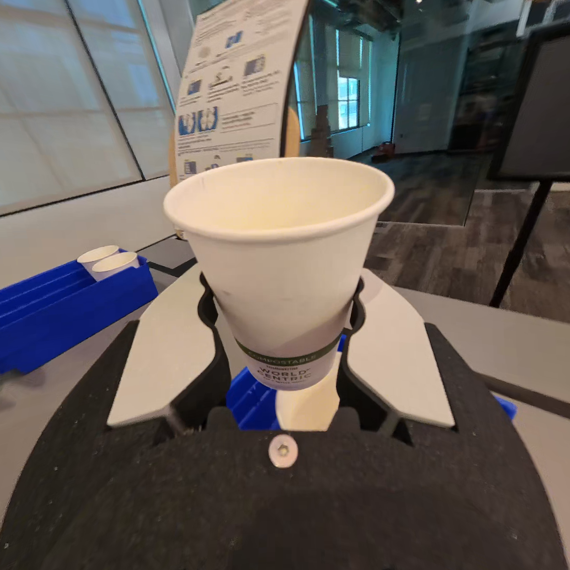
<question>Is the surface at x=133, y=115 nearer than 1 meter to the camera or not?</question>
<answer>No.</answer>
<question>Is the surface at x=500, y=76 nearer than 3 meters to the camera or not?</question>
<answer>No.</answer>
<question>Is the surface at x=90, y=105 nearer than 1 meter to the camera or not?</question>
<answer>No.</answer>
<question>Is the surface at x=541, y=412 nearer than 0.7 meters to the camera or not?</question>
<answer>Yes.</answer>
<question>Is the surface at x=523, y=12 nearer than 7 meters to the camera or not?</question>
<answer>Yes.</answer>
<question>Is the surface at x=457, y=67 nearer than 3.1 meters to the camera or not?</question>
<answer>No.</answer>
